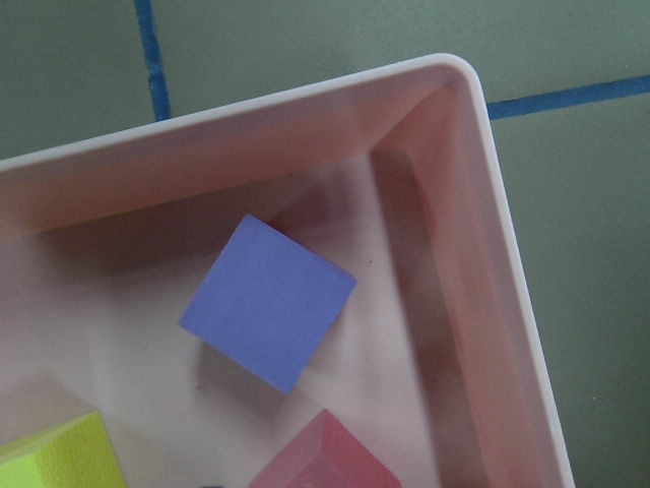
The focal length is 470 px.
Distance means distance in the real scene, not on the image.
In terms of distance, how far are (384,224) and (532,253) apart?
3.50 inches

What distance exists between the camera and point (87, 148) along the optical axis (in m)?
0.180

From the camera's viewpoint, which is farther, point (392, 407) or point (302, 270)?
point (392, 407)

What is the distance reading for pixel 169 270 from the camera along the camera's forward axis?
279 millimetres

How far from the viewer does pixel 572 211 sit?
0.276 metres

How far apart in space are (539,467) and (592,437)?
0.109 meters

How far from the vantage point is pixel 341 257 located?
276 millimetres

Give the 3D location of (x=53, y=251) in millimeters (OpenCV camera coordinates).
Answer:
(-164, 5, 281)

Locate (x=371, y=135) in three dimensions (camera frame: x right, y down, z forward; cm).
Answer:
(2.3, -5.6, 24.5)

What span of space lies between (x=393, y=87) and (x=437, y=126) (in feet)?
0.138

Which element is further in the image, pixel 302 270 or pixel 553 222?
pixel 553 222

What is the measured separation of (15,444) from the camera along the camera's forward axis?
0.859 ft

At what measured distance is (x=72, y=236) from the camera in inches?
11.07

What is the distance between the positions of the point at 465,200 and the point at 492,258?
30 mm

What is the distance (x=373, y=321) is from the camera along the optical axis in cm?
27.5

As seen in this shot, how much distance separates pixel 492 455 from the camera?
260 millimetres

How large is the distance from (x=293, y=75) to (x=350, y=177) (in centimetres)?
7.1

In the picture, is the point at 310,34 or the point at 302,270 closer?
the point at 302,270

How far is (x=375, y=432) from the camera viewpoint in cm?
27.3

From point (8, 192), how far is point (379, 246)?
0.187 m

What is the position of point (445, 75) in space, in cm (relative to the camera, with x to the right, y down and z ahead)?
(4.6, -6.5, 18.3)
